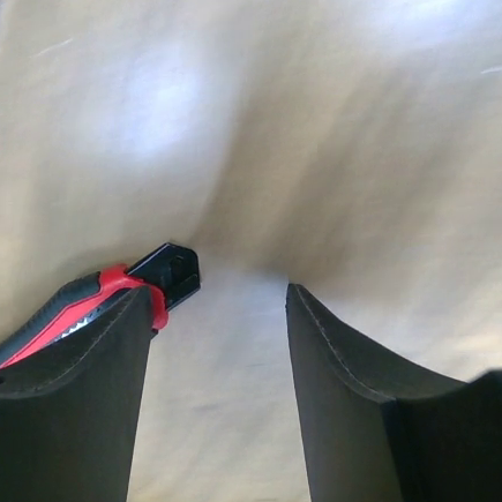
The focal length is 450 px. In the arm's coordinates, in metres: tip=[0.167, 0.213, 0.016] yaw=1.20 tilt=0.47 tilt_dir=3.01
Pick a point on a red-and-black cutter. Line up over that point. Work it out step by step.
Red-and-black cutter: pixel (169, 270)
Where the gripper would land: (222, 284)
Gap right in the picture ≈ -0.017 m
Gap up in the picture ≈ 0.006 m
Picture right, in the arm's axes = (cos(yaw), sin(yaw)) = (cos(1.20), sin(1.20)) = (0.362, 0.932)
Picture up, in the arm's axes = (-sin(yaw), cos(yaw)) = (-0.932, 0.362)
Move = gap right × picture right + gap up × picture up = -0.017 × (0.362, 0.932) + 0.006 × (-0.932, 0.362) = (-0.012, -0.014) m
Target = tip + move = (0.167, 0.213) + (-0.012, -0.014) = (0.155, 0.199) m
Length of the move = √((-0.012)² + (-0.014)²) = 0.018 m
Lined up to begin with (within 0.02 m)? 0.018 < 0.02, so yes
